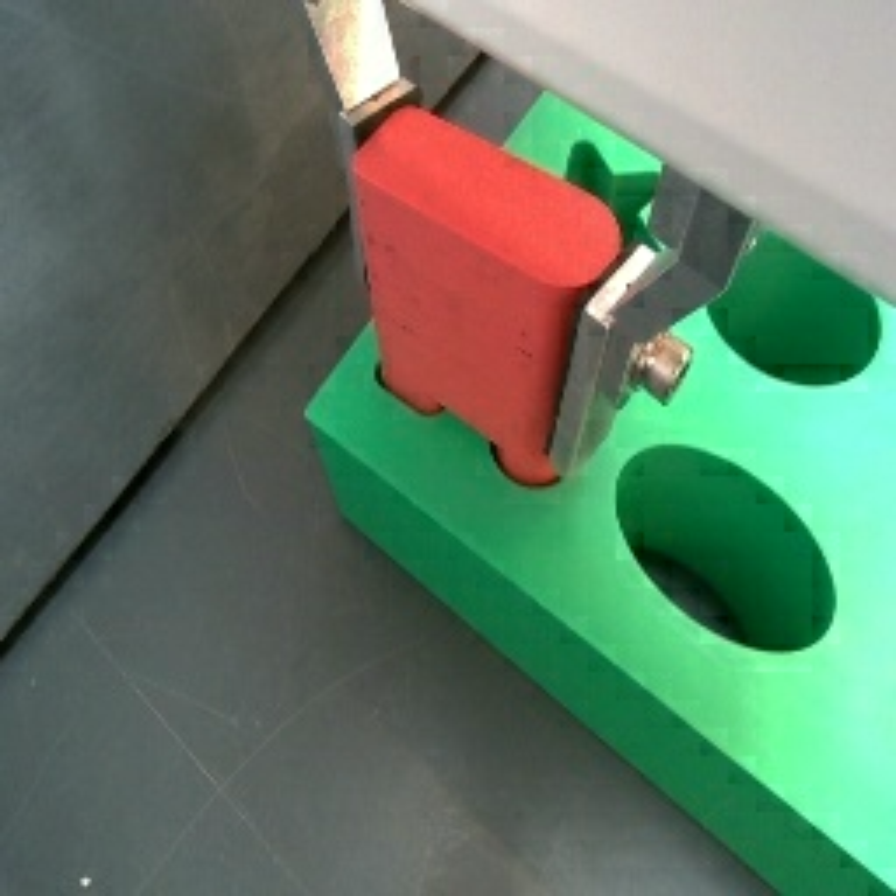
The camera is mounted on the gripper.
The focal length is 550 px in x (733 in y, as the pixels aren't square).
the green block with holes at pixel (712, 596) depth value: 18.4 cm
